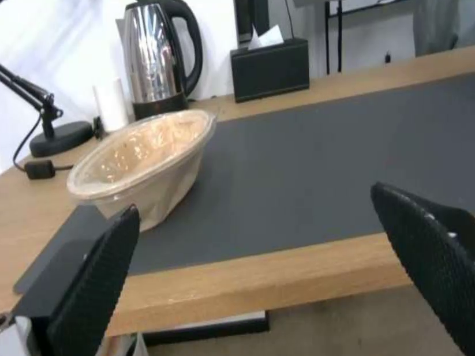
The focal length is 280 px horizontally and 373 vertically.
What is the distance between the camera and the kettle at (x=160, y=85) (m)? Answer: around 0.710 meters
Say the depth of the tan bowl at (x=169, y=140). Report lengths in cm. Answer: around 42.1 centimeters
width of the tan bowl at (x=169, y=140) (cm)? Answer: around 12.8 centimeters
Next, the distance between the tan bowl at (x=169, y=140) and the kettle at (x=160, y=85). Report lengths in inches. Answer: around 13.0 inches
